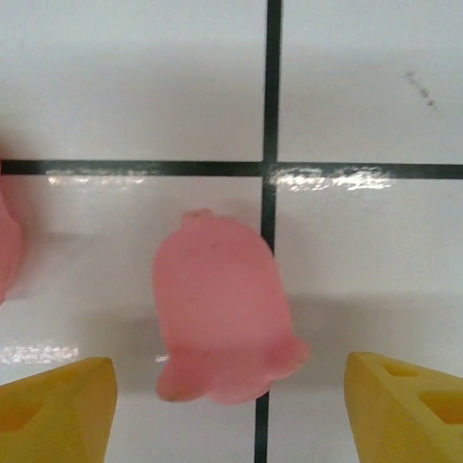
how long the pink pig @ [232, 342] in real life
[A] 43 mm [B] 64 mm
A
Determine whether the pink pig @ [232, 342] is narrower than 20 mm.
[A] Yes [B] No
B
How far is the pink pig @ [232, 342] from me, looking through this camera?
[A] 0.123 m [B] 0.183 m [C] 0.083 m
C
